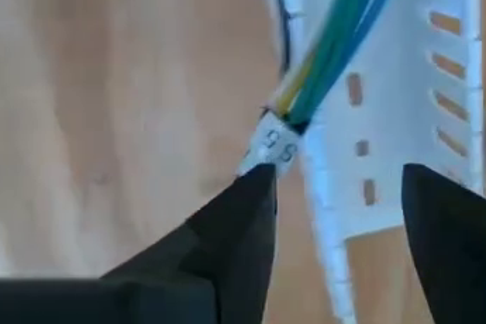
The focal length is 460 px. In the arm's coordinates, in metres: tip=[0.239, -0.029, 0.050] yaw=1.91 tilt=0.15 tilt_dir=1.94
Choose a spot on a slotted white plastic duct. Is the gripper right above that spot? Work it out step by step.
Slotted white plastic duct: pixel (400, 114)
Spot straight below the gripper: (303, 107)
Gap right in the image ≈ 0.038 m
Gap up in the image ≈ -0.006 m
Image right, in the arm's axes = (cos(yaw), sin(yaw)) = (cos(1.91), sin(1.91)) = (-0.333, 0.943)
Image up, in the arm's axes = (-sin(yaw), cos(yaw)) = (-0.943, -0.333)
Move = gap right × image right + gap up × image up = 0.038 × (-0.333, 0.943) + (-0.006) × (-0.943, -0.333) = (-0.007, 0.038) m
Target = tip + move = (0.239, -0.029) + (-0.007, 0.038) = (0.232, 0.009) m
Distance to move = √((-0.007)² + 0.038²) = 0.039 m
Lined up (within 0.02 m)? 0.039 ≥ 0.02, so no
